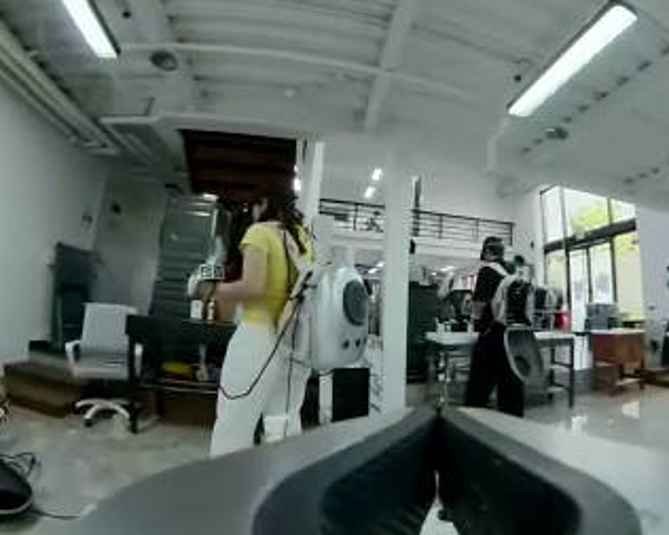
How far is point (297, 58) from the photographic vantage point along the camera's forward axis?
202.9 centimetres

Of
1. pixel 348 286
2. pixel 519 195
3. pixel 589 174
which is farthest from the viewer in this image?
pixel 519 195

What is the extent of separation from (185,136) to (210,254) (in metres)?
1.413

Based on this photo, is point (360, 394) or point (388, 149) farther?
point (388, 149)

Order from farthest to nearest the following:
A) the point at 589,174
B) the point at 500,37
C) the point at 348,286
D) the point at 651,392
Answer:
1. the point at 589,174
2. the point at 651,392
3. the point at 500,37
4. the point at 348,286

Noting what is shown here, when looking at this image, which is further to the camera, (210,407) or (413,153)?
(413,153)

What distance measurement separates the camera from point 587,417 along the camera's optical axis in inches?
89.08

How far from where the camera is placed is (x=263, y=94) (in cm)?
291.3

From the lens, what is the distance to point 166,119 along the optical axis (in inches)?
118.32

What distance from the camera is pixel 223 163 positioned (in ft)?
12.546

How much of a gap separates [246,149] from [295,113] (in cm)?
89.7

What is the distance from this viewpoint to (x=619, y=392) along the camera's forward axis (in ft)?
8.952

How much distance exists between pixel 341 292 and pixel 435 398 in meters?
2.139

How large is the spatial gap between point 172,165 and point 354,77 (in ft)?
9.503

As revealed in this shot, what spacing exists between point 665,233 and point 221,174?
6.849 meters

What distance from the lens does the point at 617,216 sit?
4.078m

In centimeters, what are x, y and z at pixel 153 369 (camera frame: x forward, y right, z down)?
(262.9, -153.5, 83.5)

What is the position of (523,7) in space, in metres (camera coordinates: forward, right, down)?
(1.396, 1.074, -1.664)

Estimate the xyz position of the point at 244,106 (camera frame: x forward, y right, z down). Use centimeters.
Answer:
(298.0, -93.1, -152.3)

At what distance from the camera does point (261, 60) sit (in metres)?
2.429

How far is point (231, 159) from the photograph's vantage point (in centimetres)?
366.7

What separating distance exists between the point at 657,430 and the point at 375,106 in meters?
3.757

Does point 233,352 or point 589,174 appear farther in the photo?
point 589,174
